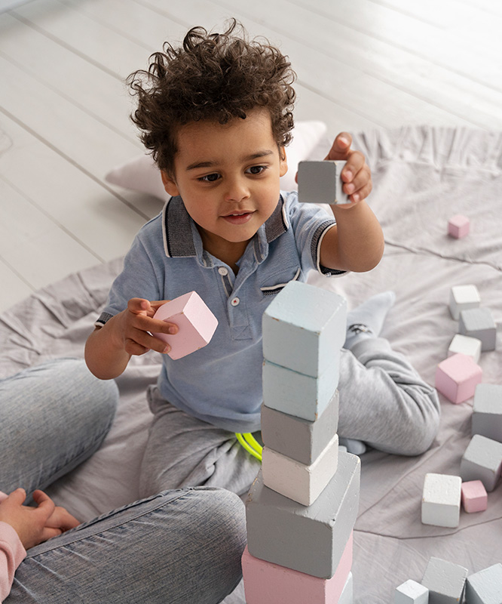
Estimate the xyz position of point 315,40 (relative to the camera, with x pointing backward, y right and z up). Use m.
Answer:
(-2.58, 0.22, 0.89)

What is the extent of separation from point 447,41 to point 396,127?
613 millimetres

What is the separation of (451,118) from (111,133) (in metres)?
1.00

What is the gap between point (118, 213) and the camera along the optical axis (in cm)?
200

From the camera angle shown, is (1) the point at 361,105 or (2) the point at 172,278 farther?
(1) the point at 361,105

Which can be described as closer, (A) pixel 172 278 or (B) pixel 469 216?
(A) pixel 172 278

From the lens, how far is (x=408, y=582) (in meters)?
1.07

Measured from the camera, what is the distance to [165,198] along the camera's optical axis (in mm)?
1931

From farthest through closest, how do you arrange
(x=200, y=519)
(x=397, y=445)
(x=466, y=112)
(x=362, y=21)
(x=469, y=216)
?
1. (x=362, y=21)
2. (x=466, y=112)
3. (x=469, y=216)
4. (x=397, y=445)
5. (x=200, y=519)

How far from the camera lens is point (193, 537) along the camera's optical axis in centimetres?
105

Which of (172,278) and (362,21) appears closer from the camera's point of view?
(172,278)

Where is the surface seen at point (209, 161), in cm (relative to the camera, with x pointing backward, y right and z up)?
(-94, -5, 17)

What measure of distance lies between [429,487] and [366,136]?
109 centimetres

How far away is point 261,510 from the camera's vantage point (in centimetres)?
88

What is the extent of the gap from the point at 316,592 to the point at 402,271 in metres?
0.89

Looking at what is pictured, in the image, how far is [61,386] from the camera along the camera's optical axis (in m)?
1.30

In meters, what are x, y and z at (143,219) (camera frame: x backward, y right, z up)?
(-1.96, -0.28, 0.21)

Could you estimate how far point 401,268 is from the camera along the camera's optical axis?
1.67m

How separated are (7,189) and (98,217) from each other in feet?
1.06

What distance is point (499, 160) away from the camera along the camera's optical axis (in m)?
1.90

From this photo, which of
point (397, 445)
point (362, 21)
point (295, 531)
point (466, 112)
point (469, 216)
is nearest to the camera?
point (295, 531)

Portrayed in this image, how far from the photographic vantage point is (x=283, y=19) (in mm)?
2688

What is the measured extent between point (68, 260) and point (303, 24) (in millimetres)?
1337
